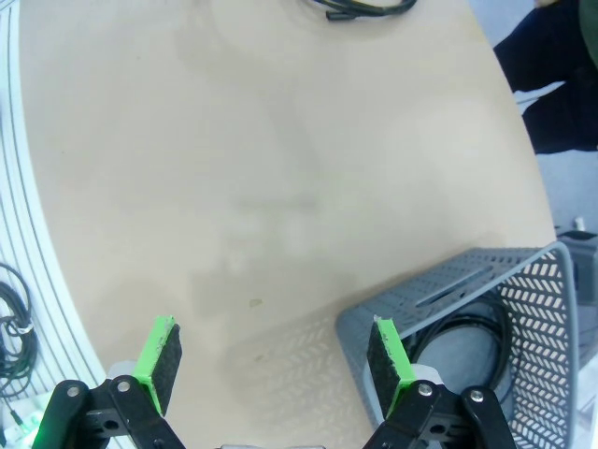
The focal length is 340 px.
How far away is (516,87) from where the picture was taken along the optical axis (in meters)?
0.726

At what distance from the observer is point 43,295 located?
0.300 metres

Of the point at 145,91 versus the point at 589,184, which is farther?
the point at 589,184

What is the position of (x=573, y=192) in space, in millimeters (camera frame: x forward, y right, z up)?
(1378, 1456, 217)

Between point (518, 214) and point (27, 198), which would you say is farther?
point (518, 214)

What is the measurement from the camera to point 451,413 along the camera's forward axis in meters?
0.079

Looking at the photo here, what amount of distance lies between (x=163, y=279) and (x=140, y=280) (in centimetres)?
2.4

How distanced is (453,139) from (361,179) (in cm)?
12.8

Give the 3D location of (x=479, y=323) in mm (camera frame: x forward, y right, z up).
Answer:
(349, 211, -105)

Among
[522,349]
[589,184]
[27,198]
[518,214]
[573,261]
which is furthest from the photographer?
[589,184]

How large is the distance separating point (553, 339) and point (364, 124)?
31.3 cm

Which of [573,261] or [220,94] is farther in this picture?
[573,261]

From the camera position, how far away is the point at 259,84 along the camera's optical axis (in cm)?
32.7

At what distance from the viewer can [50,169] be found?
0.298 m

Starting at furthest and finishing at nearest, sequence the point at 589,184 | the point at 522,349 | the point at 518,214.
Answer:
the point at 589,184 → the point at 518,214 → the point at 522,349

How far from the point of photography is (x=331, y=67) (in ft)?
1.104

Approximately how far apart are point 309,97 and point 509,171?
0.266m

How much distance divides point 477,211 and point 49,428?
0.418 m

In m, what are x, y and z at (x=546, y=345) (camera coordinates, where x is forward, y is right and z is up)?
(0.295, 0.277, -0.126)

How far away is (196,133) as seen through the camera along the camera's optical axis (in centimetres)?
32.0

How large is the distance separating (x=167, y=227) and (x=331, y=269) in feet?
0.553

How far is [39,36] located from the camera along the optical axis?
0.286m

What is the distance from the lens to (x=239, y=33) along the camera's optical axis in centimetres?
32.2
